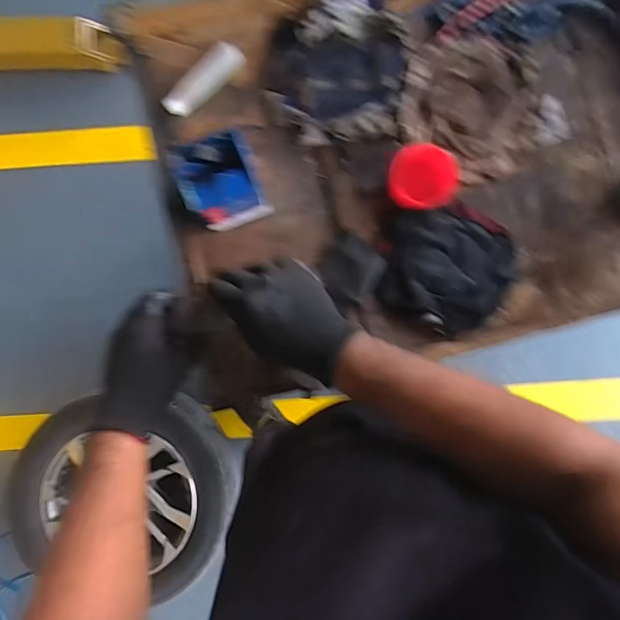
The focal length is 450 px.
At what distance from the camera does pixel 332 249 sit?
55.6 cm

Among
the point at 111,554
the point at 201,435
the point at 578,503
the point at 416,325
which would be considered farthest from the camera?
the point at 201,435

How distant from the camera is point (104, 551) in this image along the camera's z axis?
358 millimetres

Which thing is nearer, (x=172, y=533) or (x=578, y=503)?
(x=578, y=503)

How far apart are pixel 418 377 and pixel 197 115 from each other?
434 mm

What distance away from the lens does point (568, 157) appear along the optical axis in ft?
1.812

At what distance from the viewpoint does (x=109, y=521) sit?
1.217 feet

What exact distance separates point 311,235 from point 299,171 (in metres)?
0.084

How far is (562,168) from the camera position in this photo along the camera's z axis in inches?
21.66

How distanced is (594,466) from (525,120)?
441mm

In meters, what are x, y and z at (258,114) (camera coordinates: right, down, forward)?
(-0.067, -0.253, 0.581)

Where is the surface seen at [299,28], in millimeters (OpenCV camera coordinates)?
(-13, -350, 556)

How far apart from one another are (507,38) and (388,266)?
0.328 meters

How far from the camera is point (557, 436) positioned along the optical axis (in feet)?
1.019

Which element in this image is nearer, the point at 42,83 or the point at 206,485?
the point at 206,485

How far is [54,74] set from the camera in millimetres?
1649

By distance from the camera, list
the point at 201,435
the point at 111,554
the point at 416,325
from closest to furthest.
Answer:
1. the point at 111,554
2. the point at 416,325
3. the point at 201,435

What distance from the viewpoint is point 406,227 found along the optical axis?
0.536 m

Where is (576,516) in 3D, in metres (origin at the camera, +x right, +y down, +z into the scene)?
(0.171, 0.132, 0.287)

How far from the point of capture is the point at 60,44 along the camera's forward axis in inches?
61.95

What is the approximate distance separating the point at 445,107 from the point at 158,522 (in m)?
1.179

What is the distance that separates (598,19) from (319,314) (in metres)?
0.549

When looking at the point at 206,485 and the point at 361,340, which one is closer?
the point at 361,340
